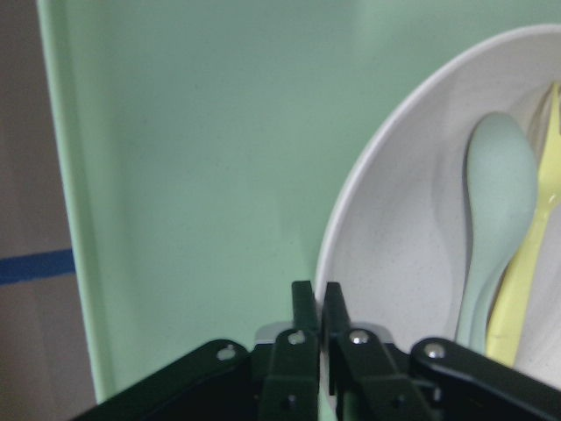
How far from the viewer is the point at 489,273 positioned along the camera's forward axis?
18.8 cm

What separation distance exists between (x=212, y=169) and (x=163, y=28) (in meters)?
0.05

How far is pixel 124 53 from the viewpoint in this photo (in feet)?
0.43

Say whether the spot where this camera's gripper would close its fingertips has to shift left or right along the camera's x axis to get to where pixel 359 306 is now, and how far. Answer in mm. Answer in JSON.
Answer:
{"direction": "right", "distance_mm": 20}

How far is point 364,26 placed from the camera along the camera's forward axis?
16.3cm

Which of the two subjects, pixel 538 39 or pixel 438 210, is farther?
pixel 438 210

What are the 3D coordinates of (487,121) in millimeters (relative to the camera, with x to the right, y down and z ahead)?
(86, -38, 175)

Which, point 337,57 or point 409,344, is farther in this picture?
point 409,344

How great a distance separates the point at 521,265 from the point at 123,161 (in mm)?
182

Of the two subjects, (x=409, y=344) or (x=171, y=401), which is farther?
(x=409, y=344)

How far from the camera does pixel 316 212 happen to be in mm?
176

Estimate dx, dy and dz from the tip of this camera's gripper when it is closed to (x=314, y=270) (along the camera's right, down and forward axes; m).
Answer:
(0.000, -0.011, 0.023)

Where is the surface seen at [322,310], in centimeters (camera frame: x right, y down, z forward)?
(1.2, 3.5, 13.9)

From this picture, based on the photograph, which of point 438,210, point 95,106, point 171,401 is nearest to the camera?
point 171,401

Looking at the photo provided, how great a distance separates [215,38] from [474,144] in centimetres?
11.5

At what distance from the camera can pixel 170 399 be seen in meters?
0.09

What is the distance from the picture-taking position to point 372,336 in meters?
0.11

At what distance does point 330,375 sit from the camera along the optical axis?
0.407ft

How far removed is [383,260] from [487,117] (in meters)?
0.08

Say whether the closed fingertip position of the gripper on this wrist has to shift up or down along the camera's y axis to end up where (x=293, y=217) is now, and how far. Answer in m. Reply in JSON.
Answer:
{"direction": "up", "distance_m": 0.035}

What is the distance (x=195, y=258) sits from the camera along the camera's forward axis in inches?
6.26

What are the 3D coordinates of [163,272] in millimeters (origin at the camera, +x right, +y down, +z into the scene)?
(-47, 24, 155)

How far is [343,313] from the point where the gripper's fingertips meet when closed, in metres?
0.03

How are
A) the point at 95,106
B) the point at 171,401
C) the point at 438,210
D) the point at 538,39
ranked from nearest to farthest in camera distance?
1. the point at 171,401
2. the point at 95,106
3. the point at 538,39
4. the point at 438,210

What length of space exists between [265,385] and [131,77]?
10.5cm

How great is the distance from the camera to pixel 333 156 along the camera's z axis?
0.17m

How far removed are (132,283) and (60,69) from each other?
7.7cm
